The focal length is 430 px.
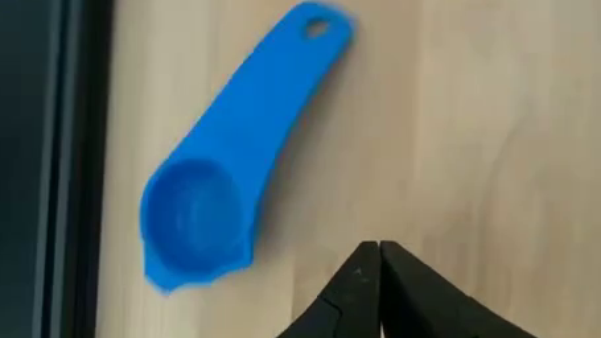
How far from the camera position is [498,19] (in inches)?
5.80

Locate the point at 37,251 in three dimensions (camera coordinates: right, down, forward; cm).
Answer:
(-13.4, 4.2, 22.9)

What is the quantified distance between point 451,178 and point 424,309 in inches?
3.72

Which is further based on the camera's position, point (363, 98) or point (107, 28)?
point (107, 28)

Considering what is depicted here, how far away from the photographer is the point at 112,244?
0.741ft

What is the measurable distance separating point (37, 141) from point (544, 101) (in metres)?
0.24

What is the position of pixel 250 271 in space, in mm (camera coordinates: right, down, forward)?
(-22, 45, 189)

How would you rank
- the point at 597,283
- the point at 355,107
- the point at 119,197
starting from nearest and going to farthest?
the point at 597,283
the point at 355,107
the point at 119,197

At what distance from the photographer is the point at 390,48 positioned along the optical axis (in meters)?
0.17

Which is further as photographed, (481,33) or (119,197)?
(119,197)

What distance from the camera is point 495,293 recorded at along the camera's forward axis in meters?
0.14

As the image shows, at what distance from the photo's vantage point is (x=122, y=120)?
22.6cm

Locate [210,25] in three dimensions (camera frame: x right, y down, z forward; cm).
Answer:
(-4.0, -6.5, 20.4)

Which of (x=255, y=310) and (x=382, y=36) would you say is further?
(x=255, y=310)

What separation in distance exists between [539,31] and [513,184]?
0.05 meters

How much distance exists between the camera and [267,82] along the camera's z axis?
0.548ft

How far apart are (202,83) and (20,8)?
0.397 feet

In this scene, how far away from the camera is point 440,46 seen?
156mm

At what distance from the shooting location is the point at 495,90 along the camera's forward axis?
0.482 ft

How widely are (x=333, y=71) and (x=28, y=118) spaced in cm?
16.7

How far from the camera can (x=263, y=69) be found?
168 mm

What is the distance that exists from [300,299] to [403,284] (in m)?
0.11

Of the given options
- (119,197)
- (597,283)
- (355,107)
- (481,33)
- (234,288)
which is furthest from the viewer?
(119,197)
